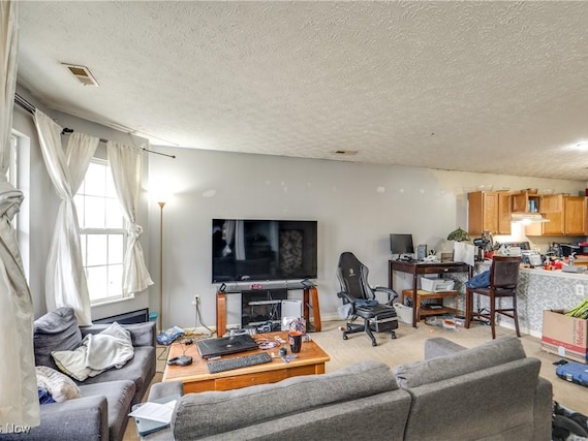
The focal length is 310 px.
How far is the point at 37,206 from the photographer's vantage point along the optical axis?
8.84 ft

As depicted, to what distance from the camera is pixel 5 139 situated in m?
1.51

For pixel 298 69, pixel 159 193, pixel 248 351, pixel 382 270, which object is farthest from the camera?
pixel 382 270

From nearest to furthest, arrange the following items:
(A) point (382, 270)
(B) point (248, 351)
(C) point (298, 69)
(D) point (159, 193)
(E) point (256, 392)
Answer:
(E) point (256, 392)
(C) point (298, 69)
(B) point (248, 351)
(D) point (159, 193)
(A) point (382, 270)

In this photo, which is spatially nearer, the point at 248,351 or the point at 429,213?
the point at 248,351

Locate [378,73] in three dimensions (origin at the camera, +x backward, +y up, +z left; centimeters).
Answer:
(-207, 98, -57)

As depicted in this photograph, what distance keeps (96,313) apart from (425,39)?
369 cm

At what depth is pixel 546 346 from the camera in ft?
11.3

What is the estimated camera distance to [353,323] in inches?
177

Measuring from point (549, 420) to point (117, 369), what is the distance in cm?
277

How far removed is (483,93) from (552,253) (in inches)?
205

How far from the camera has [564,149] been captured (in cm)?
387

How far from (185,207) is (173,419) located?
11.1 feet

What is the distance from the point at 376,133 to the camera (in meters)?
3.42

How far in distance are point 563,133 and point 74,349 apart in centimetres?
494

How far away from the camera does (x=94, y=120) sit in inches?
127

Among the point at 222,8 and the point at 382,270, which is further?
the point at 382,270

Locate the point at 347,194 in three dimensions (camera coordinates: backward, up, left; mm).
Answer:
(-4881, 405, -846)

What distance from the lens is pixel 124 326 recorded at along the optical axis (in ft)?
9.22

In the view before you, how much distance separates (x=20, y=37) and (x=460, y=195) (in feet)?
19.3

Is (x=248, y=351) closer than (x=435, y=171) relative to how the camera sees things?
Yes

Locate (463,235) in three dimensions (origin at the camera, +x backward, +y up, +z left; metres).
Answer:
(-5.03, -0.25, -2.76)

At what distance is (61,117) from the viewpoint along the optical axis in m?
3.00
